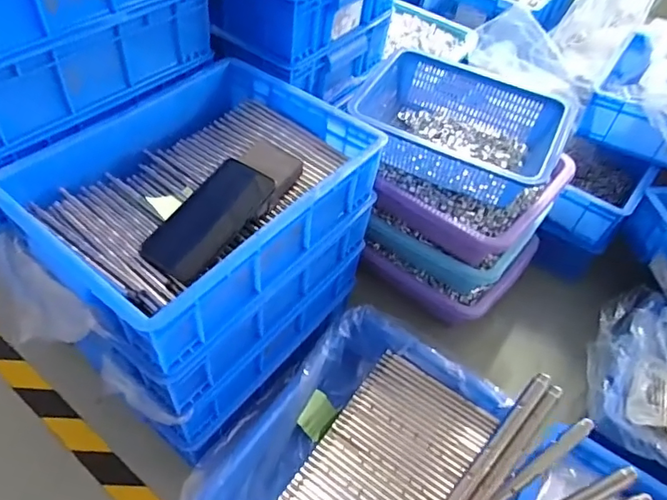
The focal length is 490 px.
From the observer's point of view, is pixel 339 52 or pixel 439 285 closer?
pixel 339 52

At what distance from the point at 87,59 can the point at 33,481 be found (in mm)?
639

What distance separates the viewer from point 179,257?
20.89 inches

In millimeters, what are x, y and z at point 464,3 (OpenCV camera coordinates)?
(332, -630, 1294)

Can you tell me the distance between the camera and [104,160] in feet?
2.22

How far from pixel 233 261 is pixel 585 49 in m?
1.17

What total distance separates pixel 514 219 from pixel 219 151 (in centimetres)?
46.5

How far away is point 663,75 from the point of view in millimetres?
926

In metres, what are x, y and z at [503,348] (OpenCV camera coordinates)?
(0.318, 0.186, 0.961)

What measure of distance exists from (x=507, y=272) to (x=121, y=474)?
29.41 inches

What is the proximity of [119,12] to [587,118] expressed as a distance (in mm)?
899

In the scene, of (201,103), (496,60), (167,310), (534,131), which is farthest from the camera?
(496,60)

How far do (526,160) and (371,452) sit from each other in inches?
20.50

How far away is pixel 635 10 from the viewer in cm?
126.7

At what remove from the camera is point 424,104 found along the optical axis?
2.991 feet

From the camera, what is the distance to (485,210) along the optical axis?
80.6 cm

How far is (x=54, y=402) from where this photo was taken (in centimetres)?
80.6

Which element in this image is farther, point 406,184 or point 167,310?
point 406,184

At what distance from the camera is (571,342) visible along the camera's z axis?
1.13 m

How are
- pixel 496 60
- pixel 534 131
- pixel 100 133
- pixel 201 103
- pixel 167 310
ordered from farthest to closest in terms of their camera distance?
pixel 496 60 → pixel 534 131 → pixel 201 103 → pixel 100 133 → pixel 167 310

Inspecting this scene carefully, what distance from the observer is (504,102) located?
34.04 inches

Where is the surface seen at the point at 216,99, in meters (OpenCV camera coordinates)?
(-0.186, -0.239, 0.775)

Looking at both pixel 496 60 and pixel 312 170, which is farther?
pixel 496 60
